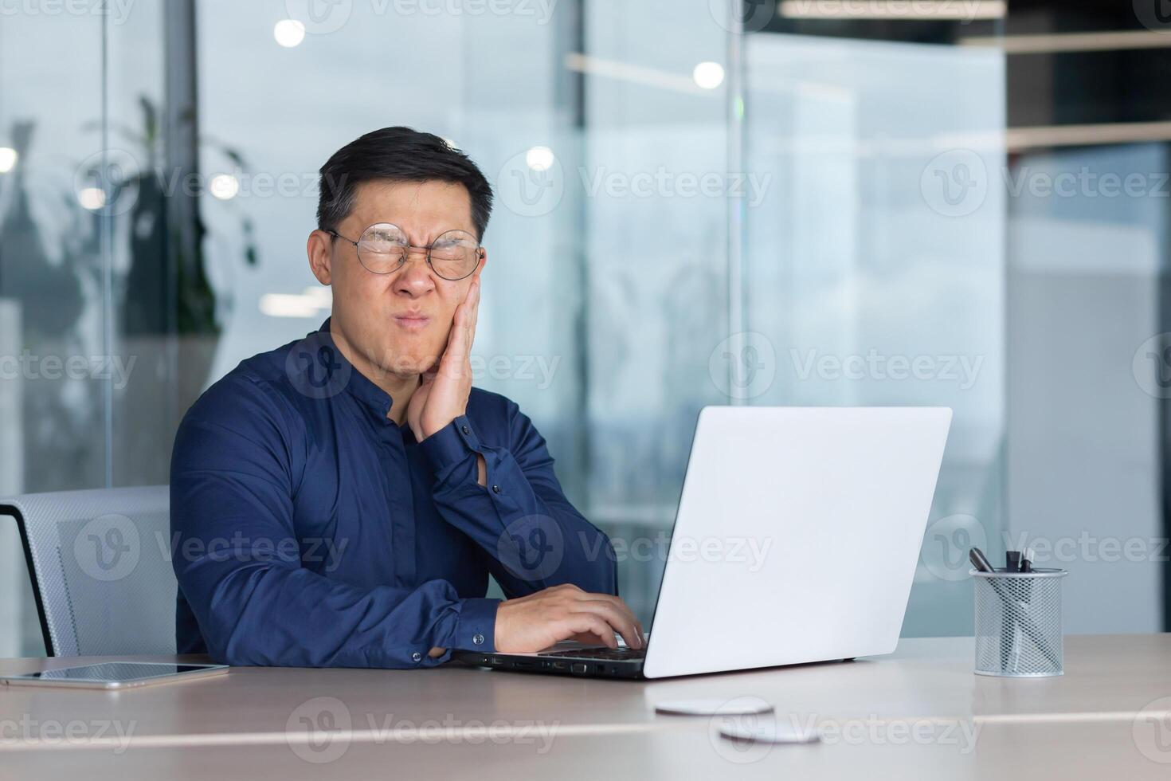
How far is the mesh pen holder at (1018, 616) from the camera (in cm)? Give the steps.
Edge pixels: (1018, 572), (1018, 677)
Actual size ≈ 9.3 cm
Size in pixels = 677 - 572 = 105 px
Focal length ≈ 3290 px
Distance = focal length × actual size / size in pixels = 3290 × 9.3 / 105 = 291.4 cm
